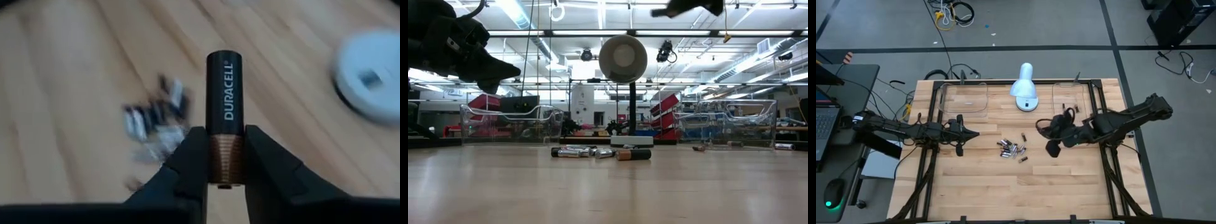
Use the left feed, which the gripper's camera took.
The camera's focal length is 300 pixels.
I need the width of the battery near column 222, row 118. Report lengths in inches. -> 0.5
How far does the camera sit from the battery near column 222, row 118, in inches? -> 4.1
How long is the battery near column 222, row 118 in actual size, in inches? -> 1.9
